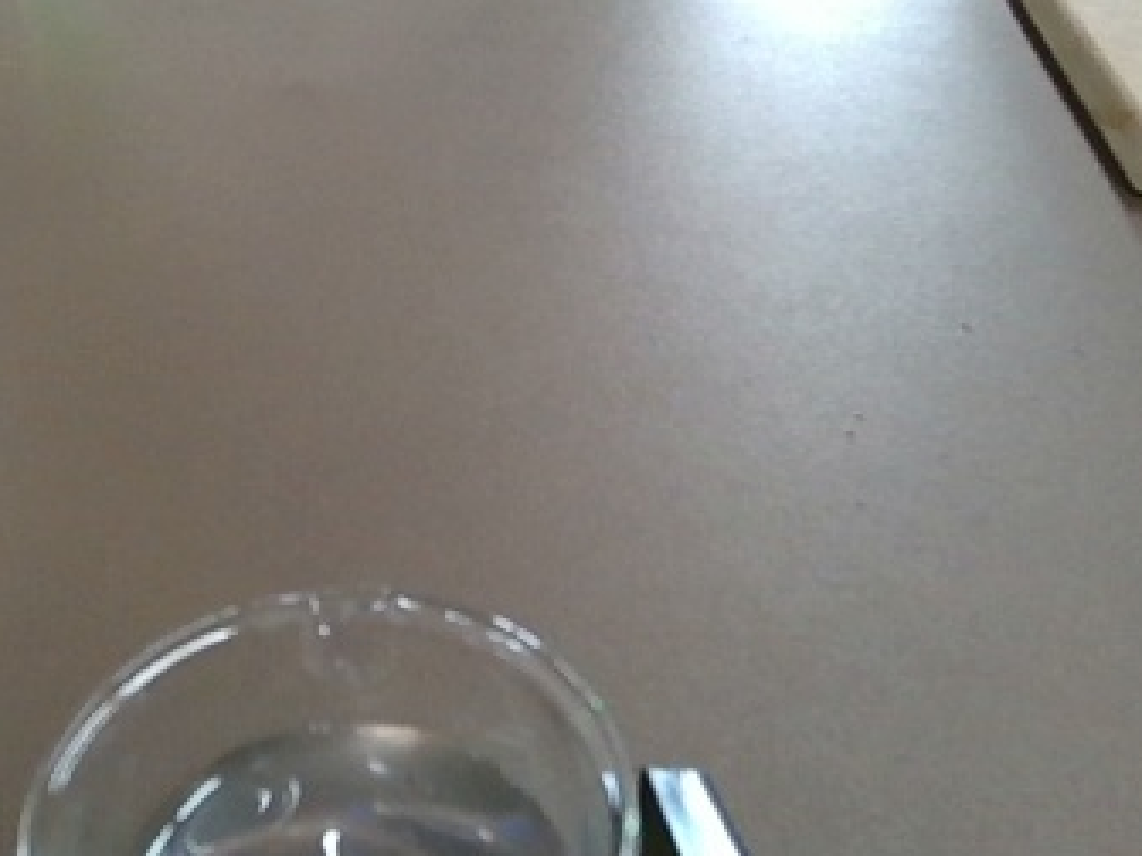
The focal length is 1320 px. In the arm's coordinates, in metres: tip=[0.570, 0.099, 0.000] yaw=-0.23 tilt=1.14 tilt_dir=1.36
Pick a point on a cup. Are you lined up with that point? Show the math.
Cup: at (327, 844)
Going straight down, the gripper lands at: (299, 803)
Offset right in the picture: about 0.005 m
Offset up in the picture: about -0.011 m
Picture right, in the arm's axes = (cos(yaw), sin(yaw)) = (cos(-0.23), sin(-0.23)) = (0.974, -0.228)
Picture up, in the arm's axes = (-sin(yaw), cos(yaw)) = (0.228, 0.974)
Move = offset right * picture right + offset up * picture up = 0.005 * (0.974, -0.228) + (-0.011) * (0.228, 0.974) = (0.002, -0.012) m
Target = tip + move = (0.570, 0.099) + (0.002, -0.012) = (0.572, 0.087) m
Length of the move = sqrt(0.002^2 + (-0.012)^2) = 0.012 m
Lined up (within 0.02 m)? 0.012 < 0.02, so yes
